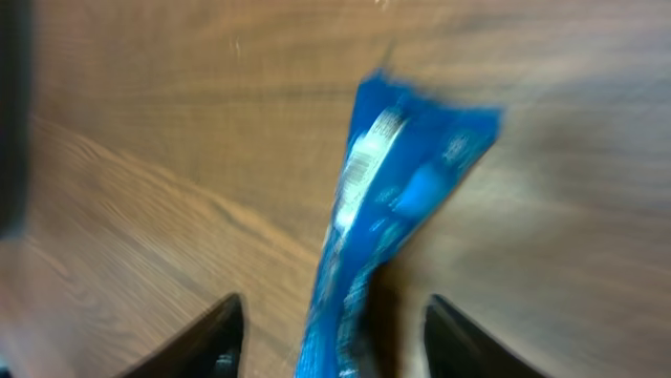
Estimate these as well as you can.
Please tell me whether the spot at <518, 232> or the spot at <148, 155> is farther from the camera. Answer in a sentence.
The spot at <148, 155> lies farther out.
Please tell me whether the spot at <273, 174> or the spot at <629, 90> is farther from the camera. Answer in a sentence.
The spot at <273, 174> lies farther out.
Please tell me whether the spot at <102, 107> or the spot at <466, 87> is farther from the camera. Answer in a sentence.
The spot at <102, 107> lies farther out.
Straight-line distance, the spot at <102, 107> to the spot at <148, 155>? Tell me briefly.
~8.9 cm
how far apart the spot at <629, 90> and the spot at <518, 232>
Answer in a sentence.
I'd say 6.1 cm.
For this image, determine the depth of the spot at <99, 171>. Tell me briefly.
Estimated at 32.9 cm.
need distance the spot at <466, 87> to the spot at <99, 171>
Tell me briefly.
34.0 cm or so.
